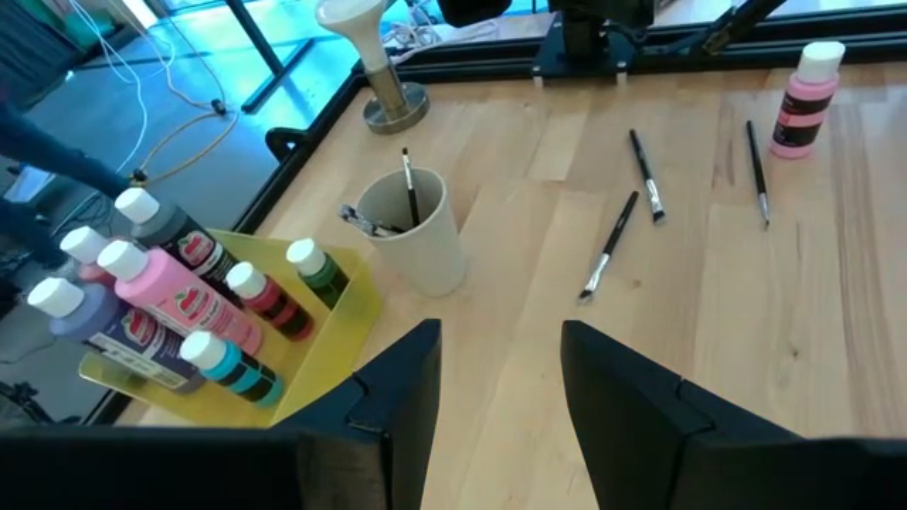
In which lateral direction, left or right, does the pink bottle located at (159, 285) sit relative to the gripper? left
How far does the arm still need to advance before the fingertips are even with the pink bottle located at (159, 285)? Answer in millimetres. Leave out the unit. 247
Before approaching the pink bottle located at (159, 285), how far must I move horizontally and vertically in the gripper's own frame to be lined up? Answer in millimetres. left: 257, down: 93
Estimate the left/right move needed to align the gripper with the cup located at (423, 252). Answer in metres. left: 0.04
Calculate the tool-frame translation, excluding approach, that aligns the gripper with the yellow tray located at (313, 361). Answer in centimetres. left: 13, down: 15
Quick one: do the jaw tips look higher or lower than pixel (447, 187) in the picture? lower
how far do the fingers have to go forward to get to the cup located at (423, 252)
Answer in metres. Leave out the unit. 0.27
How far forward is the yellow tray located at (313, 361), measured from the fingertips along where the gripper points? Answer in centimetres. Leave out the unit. 22
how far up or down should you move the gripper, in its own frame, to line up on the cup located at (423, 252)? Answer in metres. down: 0.07
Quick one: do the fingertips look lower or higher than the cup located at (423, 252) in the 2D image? lower
